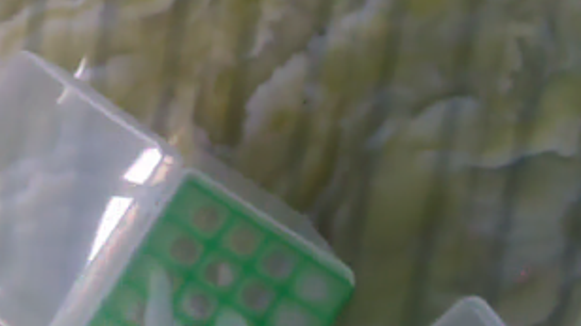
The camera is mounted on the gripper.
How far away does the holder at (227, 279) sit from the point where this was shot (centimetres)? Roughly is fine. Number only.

35

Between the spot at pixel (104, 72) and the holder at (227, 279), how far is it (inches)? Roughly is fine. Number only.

7

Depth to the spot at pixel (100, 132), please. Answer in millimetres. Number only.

469

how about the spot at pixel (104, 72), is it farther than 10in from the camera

Yes

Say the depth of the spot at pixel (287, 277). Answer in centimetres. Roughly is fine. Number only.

36

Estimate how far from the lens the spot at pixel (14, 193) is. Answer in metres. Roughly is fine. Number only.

0.47

